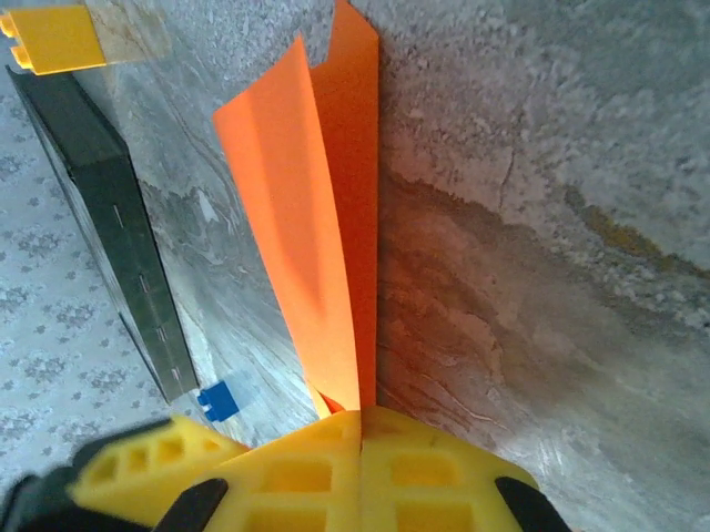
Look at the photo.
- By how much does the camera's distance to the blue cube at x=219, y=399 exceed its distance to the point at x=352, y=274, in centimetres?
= 27.5
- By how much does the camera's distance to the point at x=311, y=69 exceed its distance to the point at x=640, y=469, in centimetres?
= 2.7
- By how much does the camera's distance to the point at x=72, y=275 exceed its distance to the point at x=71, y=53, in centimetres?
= 39.6
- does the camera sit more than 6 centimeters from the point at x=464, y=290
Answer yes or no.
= Yes
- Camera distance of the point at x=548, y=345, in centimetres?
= 8.1
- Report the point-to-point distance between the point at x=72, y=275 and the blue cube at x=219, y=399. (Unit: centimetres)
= 41.6
